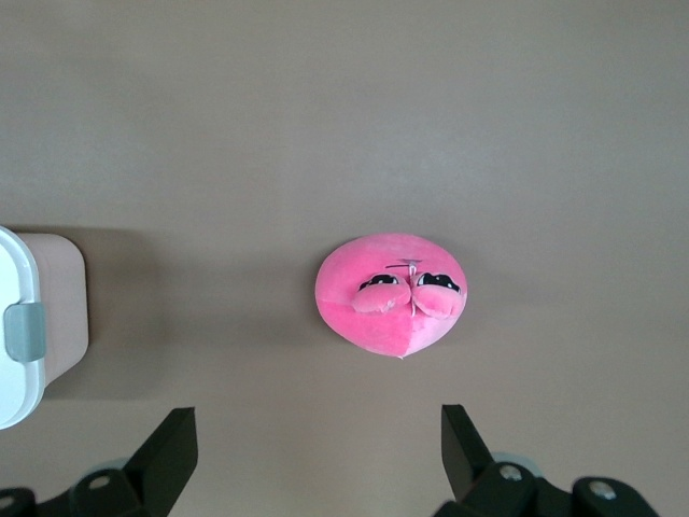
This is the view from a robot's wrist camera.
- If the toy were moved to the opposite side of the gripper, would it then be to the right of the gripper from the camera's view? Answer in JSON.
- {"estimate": "no"}
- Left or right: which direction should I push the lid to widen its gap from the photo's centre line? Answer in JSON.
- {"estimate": "left"}
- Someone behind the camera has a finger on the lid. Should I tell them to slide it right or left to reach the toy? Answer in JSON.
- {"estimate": "right"}
